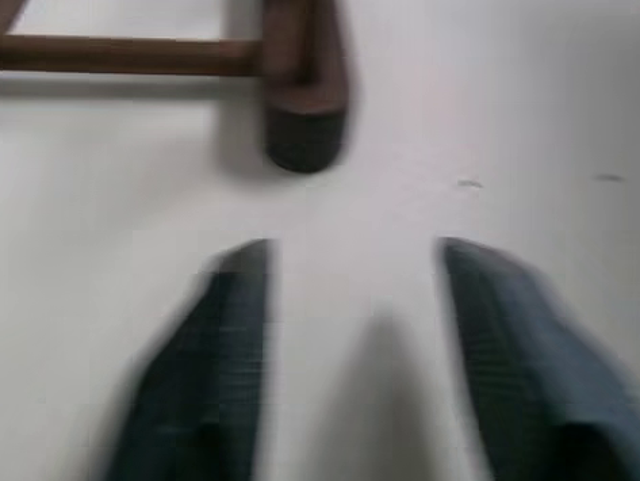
the spot at (156, 25) distance from lens (inches) = 6.9
camera-to-spot at (169, 95) distance (inches) = 6.1
the spot at (153, 157) z-depth (inches) = 5.6
the spot at (356, 371) vs the spot at (472, 190) farther = spot at (472, 190)
nearer of the spot at (379, 320) and the spot at (186, 142) = spot at (379, 320)
est. distance the spot at (153, 157) to the spot at (186, 142) (inches) = 0.4
